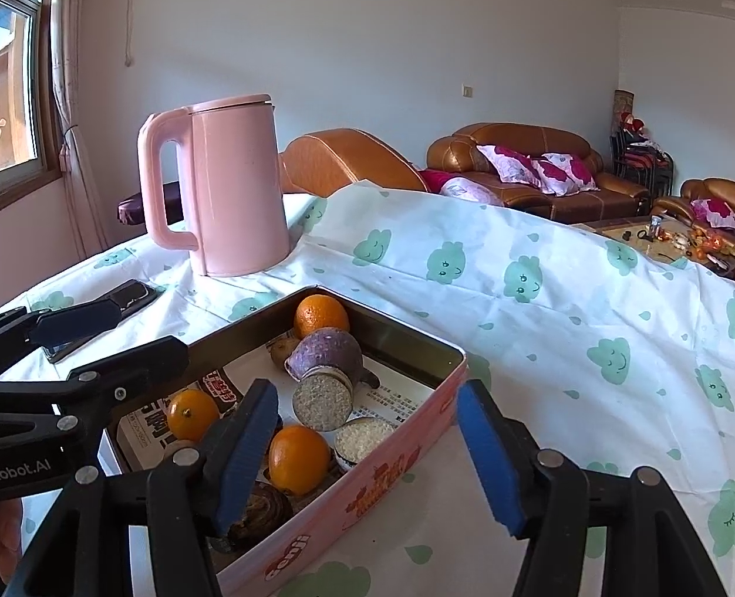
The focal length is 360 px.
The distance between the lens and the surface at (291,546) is 122 millimeters.
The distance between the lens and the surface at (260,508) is 148 millimeters.
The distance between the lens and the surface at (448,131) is 2606 millimeters.
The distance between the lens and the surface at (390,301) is 355 millimeters.
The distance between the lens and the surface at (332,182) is 1345 millimeters.
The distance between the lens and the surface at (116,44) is 1382 millimeters.
